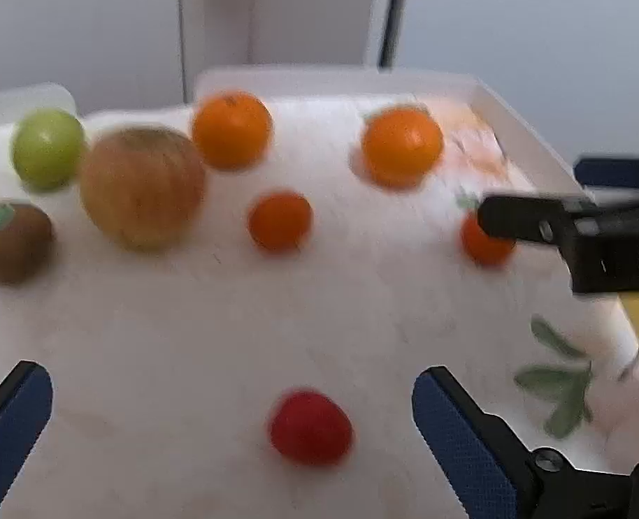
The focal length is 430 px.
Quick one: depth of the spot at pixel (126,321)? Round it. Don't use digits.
nineteen centimetres

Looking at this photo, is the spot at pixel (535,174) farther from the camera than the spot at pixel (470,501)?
yes

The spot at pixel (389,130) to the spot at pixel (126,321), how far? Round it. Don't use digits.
twenty centimetres

